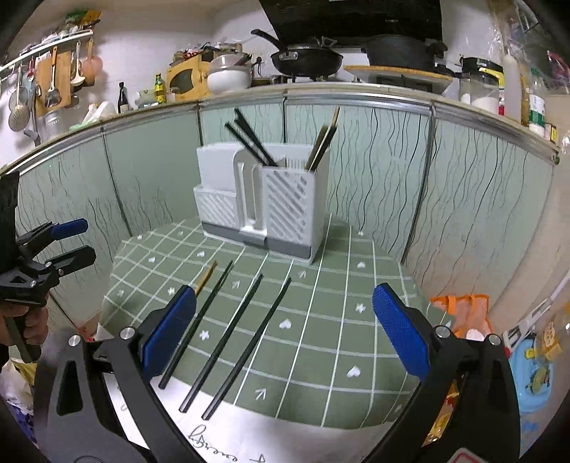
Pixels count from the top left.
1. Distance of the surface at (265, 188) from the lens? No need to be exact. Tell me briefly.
I'd estimate 33 cm.
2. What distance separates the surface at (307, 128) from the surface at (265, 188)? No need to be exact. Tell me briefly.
approx 40 cm
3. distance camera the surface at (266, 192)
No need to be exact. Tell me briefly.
Approximately 33 cm.
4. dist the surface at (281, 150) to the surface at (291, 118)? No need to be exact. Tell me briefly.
Roughly 34 cm.
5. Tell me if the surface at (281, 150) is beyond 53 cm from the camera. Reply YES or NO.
NO
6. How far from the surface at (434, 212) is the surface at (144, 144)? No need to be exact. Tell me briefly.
roughly 101 cm
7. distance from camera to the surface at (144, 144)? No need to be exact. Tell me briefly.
The camera is 68 cm from the surface at (144, 144).
